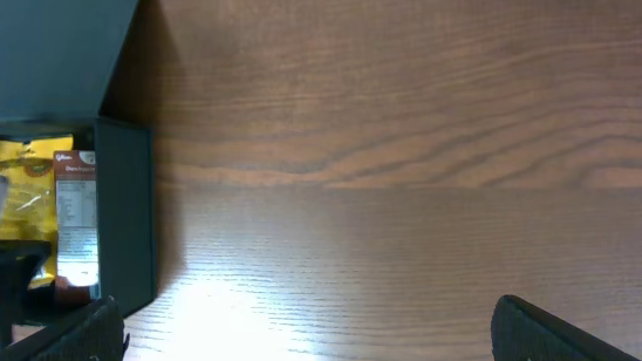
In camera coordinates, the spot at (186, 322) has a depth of 38.1 cm.
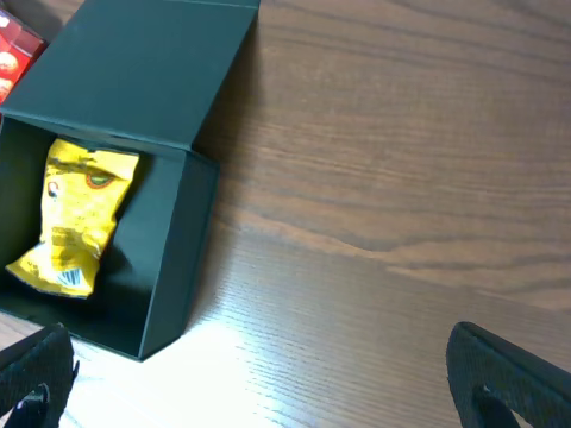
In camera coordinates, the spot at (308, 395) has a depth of 36.4 cm.
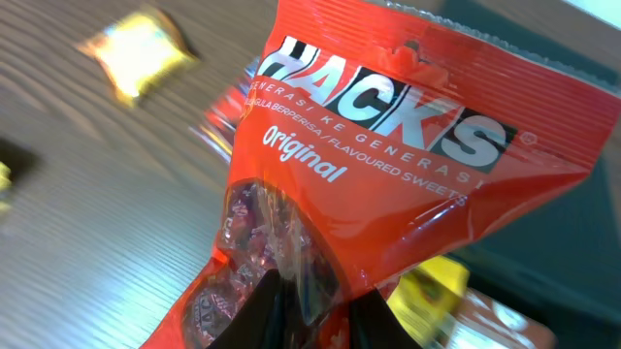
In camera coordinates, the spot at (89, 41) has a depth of 28.6 cm.
